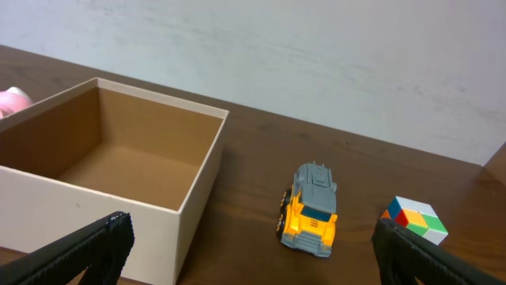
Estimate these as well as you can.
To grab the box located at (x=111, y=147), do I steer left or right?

left

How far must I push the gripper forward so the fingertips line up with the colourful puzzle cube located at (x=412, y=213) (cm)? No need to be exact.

approx. 18 cm

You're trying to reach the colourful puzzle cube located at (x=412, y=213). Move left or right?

right

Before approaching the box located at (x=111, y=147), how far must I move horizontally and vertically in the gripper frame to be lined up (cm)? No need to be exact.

left: 21 cm, down: 10 cm

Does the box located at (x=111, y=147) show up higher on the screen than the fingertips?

yep

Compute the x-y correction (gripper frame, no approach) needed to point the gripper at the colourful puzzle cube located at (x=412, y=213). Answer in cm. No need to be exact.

right: 20 cm, down: 14 cm

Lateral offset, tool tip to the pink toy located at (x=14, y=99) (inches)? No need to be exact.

left: 13 in

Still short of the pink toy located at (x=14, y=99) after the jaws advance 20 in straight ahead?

nope

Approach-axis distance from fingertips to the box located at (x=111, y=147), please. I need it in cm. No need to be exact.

approx. 27 cm

